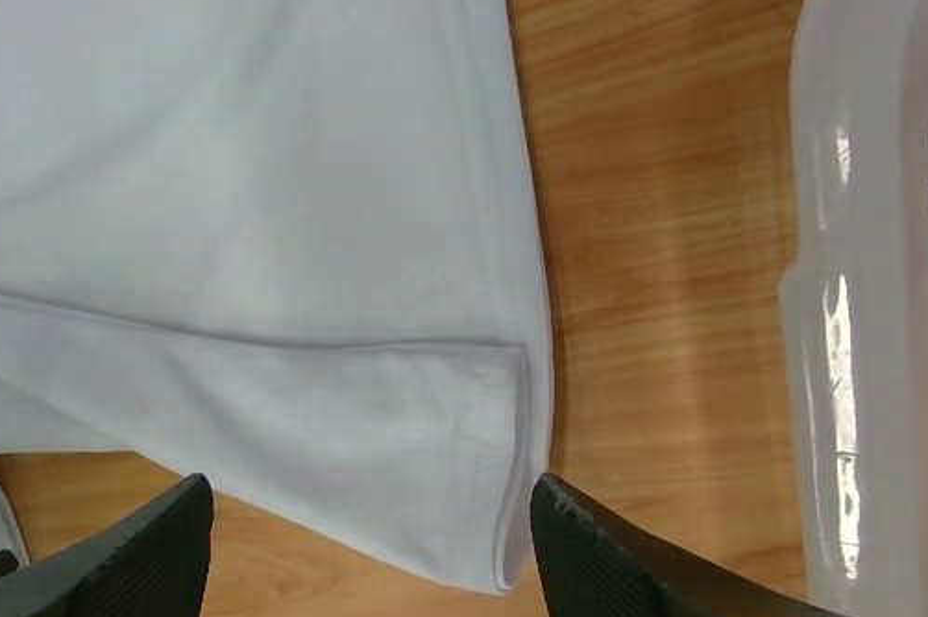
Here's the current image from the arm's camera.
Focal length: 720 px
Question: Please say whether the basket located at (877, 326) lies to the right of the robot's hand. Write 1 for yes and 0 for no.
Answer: 1

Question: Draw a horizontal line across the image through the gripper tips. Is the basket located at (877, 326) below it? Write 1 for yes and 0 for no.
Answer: 0

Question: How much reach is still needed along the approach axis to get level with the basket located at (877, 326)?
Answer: 6.6 centimeters

